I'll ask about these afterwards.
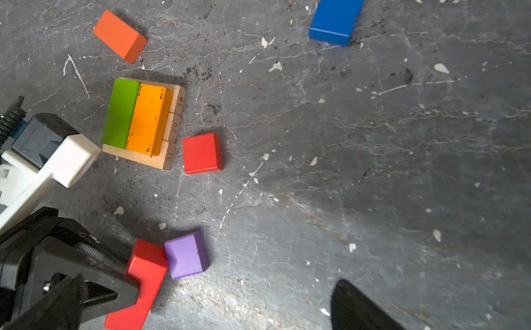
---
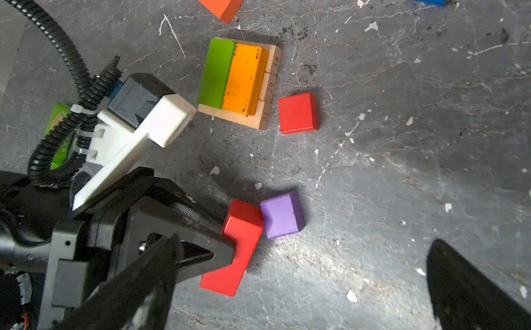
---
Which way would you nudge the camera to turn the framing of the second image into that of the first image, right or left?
right
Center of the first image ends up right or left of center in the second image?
right
